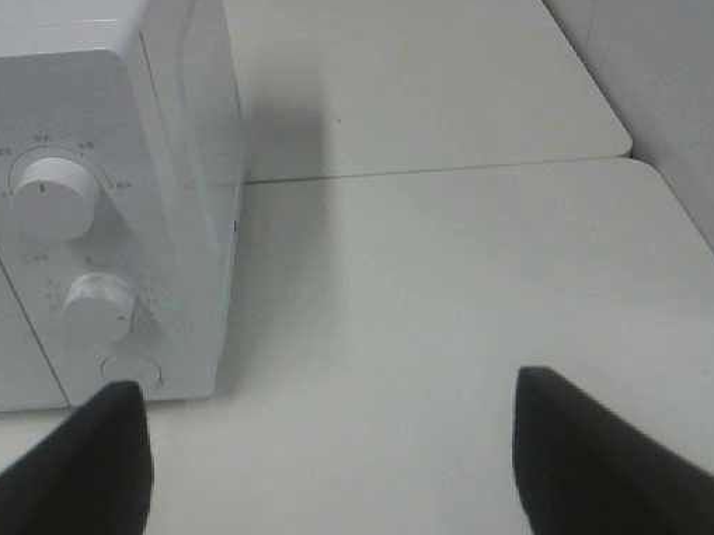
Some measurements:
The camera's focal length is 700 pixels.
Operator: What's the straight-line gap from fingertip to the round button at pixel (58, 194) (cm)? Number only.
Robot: 24
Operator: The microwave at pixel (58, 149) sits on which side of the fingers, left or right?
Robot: left
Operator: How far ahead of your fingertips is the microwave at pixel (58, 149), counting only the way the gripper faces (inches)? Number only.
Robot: 9
